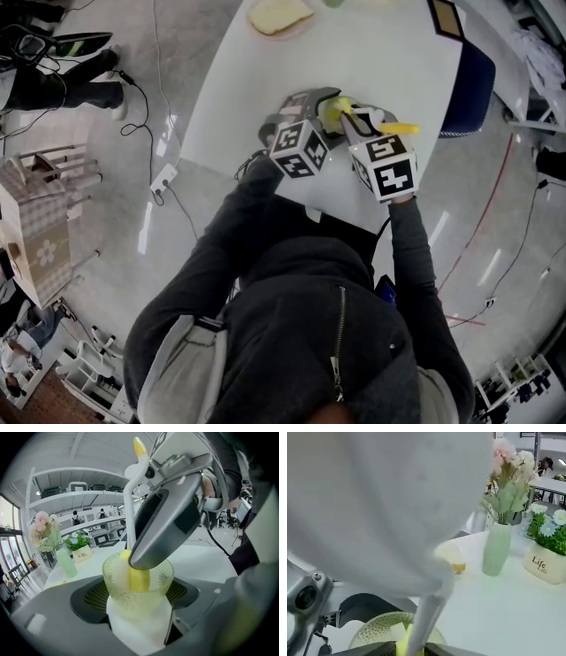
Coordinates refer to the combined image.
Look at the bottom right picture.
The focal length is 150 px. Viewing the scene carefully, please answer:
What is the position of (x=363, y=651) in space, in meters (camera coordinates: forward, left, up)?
(0.076, 0.040, -0.068)

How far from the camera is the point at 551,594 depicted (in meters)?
0.291

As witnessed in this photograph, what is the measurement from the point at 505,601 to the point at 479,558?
17.5 cm

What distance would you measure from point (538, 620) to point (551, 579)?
15.6 cm

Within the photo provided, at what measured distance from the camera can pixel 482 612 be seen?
250 mm

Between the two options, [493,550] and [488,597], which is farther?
[493,550]

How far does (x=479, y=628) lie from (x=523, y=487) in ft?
0.941

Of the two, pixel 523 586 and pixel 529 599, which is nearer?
pixel 529 599

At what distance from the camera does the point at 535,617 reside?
234mm

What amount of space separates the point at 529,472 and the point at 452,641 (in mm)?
354

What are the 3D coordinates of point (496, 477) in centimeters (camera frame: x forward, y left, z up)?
(31.6, -15.3, 14.9)

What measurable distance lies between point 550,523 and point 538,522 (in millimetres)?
30

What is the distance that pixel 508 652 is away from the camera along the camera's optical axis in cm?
17.5

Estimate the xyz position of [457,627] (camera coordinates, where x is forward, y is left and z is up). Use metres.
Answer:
(0.220, -0.053, -0.134)

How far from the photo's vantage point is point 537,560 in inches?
13.91

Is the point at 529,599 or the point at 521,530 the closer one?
the point at 529,599

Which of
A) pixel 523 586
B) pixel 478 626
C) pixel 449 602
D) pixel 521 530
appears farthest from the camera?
pixel 521 530

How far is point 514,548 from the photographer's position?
50.8 centimetres

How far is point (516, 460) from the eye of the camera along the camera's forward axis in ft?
0.923

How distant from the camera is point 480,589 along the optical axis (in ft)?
1.015

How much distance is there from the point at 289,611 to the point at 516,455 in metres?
0.415

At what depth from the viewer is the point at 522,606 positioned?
0.262 metres

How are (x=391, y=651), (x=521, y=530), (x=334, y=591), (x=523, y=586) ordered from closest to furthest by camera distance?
(x=391, y=651)
(x=334, y=591)
(x=523, y=586)
(x=521, y=530)
